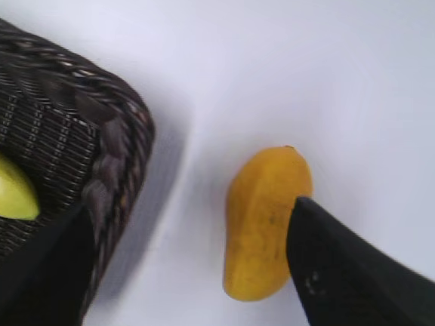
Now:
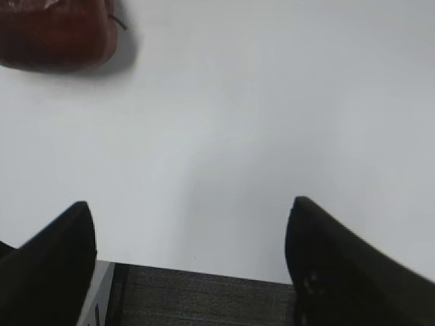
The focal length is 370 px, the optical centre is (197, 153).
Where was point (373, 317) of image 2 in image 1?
on the gripper
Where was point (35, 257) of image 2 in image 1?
on the gripper
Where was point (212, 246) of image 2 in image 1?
out of view
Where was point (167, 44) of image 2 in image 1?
out of view
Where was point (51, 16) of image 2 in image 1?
out of view
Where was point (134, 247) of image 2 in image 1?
out of view
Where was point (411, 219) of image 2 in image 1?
out of view
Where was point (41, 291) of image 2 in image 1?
on the gripper
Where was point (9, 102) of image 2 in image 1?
out of view
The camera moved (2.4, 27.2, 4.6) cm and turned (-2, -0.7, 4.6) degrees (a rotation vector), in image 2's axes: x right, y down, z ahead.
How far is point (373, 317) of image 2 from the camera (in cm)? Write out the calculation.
In image 1: it moves with the camera, so can't triangulate
Estimated depth ≈ 7.1 cm
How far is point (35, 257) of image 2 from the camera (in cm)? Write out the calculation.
In image 1: it moves with the camera, so can't triangulate
Estimated depth ≈ 8.4 cm
